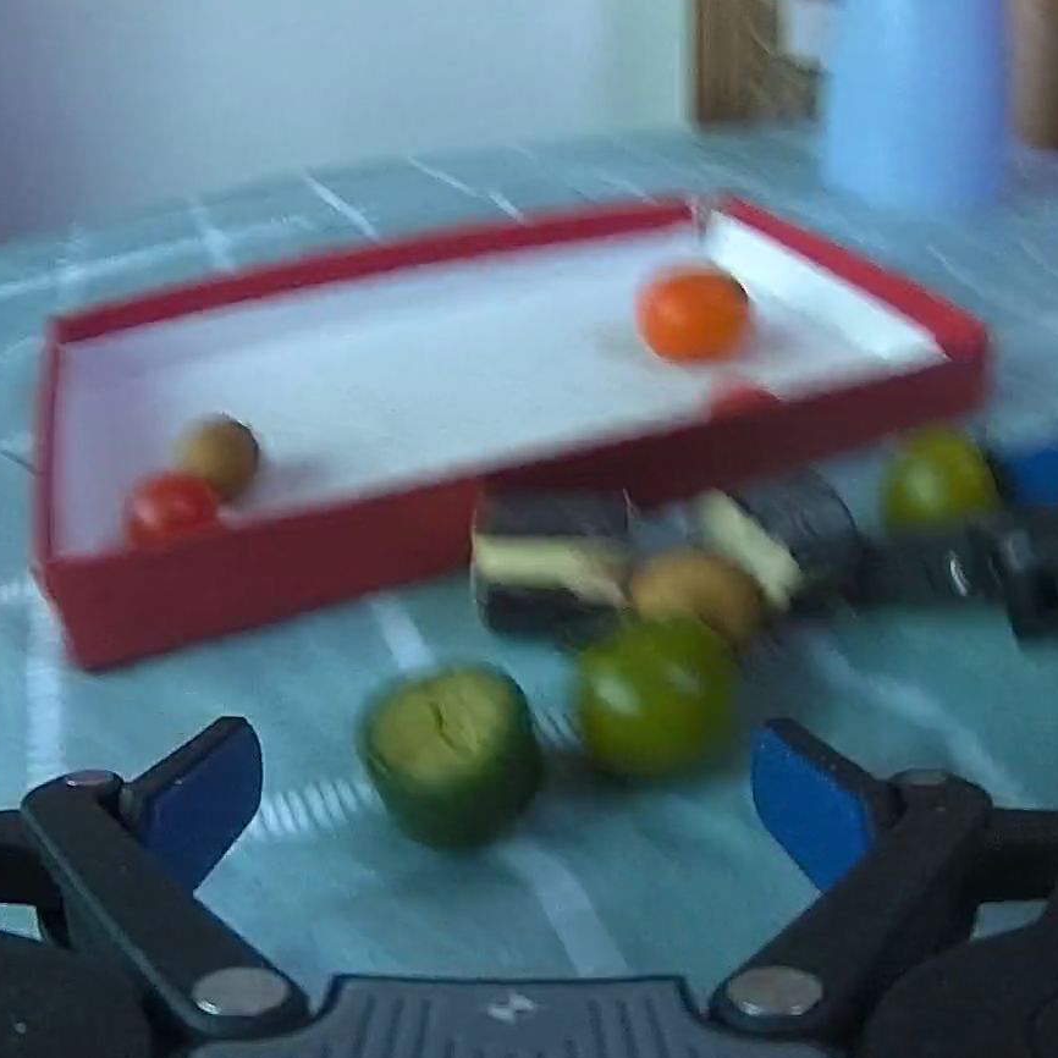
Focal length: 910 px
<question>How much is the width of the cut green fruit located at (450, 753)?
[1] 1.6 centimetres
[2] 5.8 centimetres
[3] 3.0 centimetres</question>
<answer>3</answer>
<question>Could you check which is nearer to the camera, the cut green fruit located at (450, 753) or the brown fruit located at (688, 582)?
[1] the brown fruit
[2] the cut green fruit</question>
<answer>2</answer>
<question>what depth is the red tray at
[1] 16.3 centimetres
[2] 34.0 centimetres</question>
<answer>2</answer>
